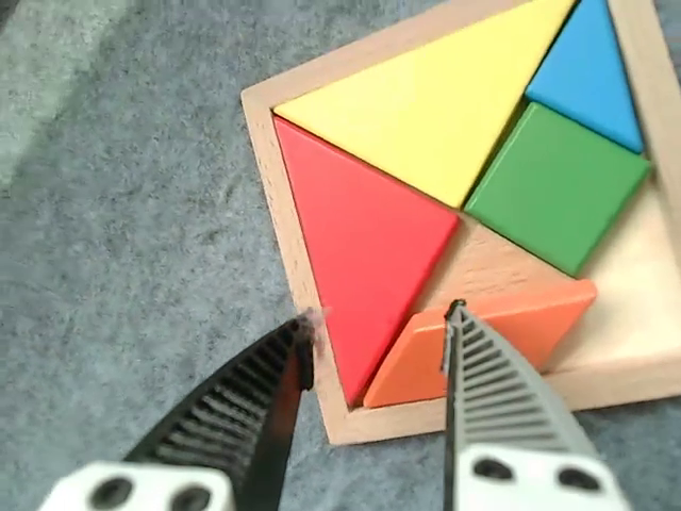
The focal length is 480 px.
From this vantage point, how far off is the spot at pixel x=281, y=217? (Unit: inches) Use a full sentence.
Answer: The spot at pixel x=281, y=217 lies at roughly 6.3 inches from the camera.
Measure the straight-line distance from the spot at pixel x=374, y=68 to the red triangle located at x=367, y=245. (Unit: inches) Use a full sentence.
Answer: As the crow flies, the spot at pixel x=374, y=68 to the red triangle located at x=367, y=245 is 2.1 inches.
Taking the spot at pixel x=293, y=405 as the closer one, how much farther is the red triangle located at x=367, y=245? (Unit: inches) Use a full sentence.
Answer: With the spot at pixel x=293, y=405 set to zero depth, the red triangle located at x=367, y=245 sits at 1.5 inches.
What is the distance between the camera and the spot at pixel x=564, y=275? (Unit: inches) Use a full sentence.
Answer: Looking through the camera, the spot at pixel x=564, y=275 is about 5.3 inches away.
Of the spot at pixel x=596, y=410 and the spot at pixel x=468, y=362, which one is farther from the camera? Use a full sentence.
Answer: Given the spot at pixel x=468, y=362 and the spot at pixel x=596, y=410, the farther one from the lens is the spot at pixel x=596, y=410.
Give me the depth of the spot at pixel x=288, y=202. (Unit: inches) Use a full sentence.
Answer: Along the camera's viewing axis, the spot at pixel x=288, y=202 is 6.3 inches out.
